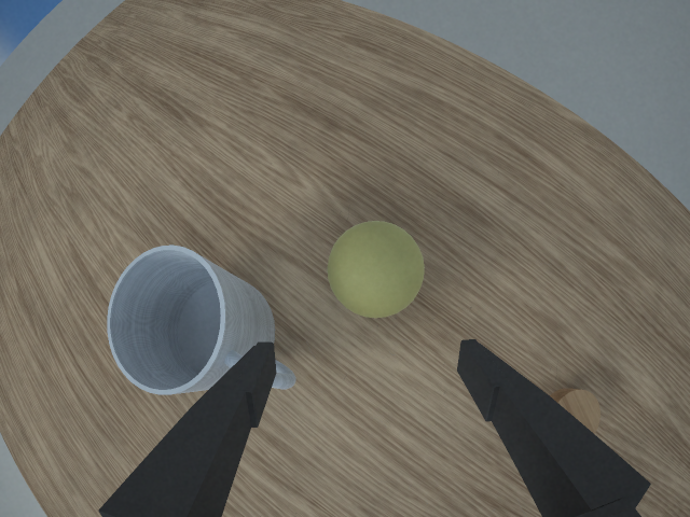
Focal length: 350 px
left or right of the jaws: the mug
Left, I think.
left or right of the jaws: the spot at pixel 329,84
Left, I think.
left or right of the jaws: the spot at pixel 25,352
Left, I think.
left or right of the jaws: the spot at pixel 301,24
Left, I think.
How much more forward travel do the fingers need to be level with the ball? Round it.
About 7 cm.
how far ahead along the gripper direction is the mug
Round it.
About 13 cm along the axis.
